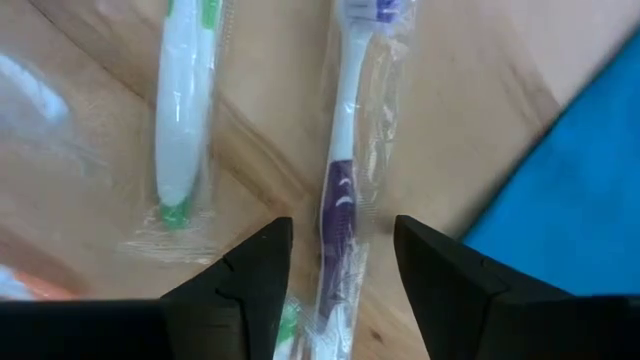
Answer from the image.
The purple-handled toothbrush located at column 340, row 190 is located one inch from the end effector's fingertips.
